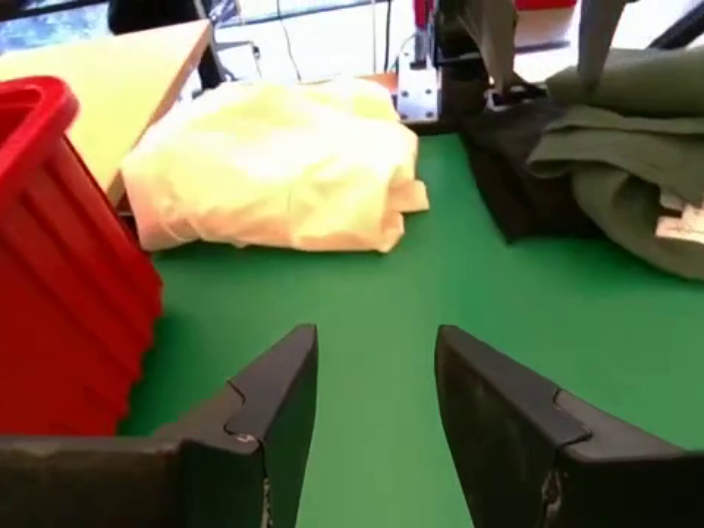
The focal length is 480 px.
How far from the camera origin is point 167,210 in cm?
47.1

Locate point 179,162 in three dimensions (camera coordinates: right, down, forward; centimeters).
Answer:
(-17.7, -10.5, 47.7)

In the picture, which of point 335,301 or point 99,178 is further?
point 99,178

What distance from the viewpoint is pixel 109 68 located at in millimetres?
851

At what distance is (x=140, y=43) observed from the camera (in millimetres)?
911

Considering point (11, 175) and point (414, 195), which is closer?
point (11, 175)

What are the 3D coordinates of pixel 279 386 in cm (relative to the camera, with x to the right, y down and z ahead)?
(-1.1, 1.9, 7.3)

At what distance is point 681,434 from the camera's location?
0.325 meters

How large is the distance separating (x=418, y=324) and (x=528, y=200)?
15.5cm

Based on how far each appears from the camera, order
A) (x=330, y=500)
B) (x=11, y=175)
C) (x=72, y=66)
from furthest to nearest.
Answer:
1. (x=72, y=66)
2. (x=330, y=500)
3. (x=11, y=175)

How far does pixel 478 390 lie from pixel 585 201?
0.389 metres

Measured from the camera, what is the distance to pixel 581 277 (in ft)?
1.383

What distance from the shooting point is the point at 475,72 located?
547 mm

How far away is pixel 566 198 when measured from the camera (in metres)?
0.432

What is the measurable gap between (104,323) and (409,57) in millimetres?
553

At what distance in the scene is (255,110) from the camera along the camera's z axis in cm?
48.9

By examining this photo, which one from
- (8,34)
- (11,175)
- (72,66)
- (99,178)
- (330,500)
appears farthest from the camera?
(8,34)

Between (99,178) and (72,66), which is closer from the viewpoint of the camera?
(99,178)

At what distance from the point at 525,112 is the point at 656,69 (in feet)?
0.410

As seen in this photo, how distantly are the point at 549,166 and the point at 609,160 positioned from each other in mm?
50

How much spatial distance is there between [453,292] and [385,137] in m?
0.175

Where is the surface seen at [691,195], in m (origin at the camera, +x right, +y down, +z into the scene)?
(0.269, -0.054, 0.392)

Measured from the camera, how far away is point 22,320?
0.253 metres
